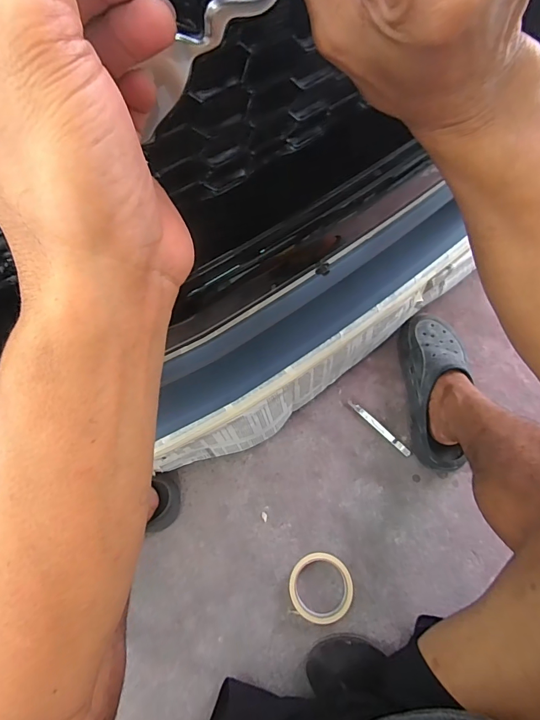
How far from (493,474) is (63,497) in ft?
1.500

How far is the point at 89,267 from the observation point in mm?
123

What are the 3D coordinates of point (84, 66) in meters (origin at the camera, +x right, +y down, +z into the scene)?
(-0.051, -0.081, 0.109)

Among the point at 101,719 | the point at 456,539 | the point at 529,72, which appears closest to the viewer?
the point at 529,72

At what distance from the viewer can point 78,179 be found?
11.0cm

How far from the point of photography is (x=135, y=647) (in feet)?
1.965

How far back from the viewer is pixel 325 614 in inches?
23.25

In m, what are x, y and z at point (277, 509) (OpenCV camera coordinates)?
(0.013, 0.260, 0.667)

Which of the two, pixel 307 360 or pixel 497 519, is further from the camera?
pixel 307 360

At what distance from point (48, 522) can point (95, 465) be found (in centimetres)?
2.6

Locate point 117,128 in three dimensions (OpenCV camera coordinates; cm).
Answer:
(-4.6, -7.0, 11.9)

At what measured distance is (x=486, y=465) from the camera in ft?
1.523

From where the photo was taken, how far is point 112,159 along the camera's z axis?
11.6cm

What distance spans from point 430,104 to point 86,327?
7.10 inches

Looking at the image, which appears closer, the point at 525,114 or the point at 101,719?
the point at 525,114

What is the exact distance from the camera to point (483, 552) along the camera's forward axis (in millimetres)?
618

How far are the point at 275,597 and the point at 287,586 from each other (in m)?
0.025

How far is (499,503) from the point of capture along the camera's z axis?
0.418m

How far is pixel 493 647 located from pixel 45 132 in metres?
0.475

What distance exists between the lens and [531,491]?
39.0 centimetres

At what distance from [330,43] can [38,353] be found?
17.3 cm

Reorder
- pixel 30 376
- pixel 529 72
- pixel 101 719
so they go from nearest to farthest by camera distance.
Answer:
pixel 30 376 → pixel 529 72 → pixel 101 719

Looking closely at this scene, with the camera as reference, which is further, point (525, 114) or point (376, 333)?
point (376, 333)
